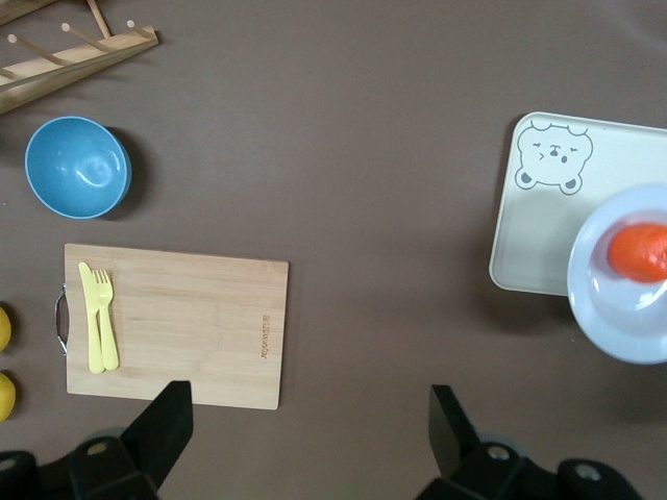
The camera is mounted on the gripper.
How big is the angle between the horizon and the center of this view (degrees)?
~82 deg.
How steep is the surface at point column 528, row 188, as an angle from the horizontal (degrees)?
~1 deg.
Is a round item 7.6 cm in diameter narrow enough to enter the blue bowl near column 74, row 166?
Yep.
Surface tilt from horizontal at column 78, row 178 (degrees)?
~16 deg.
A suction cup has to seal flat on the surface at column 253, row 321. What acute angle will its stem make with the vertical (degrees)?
~1 deg.
